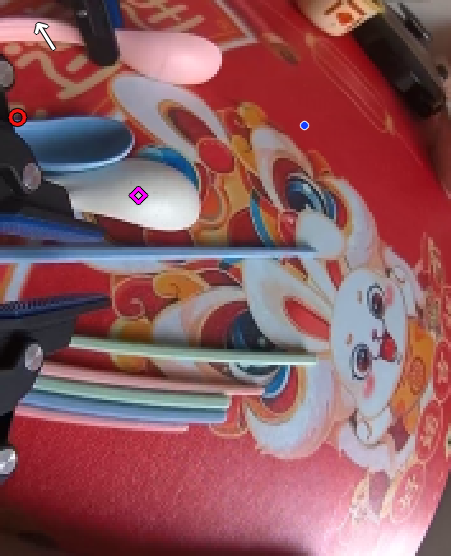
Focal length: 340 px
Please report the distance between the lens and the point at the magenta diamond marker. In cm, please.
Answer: That's 14.3 centimeters.
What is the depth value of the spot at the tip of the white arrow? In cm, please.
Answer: Around 12.9 centimeters.
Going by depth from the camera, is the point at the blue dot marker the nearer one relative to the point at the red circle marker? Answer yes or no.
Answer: No
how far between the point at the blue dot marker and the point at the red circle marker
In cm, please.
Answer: I get 21.1 centimeters.
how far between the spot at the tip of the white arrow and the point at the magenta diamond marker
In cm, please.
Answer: It's about 12.7 centimeters.
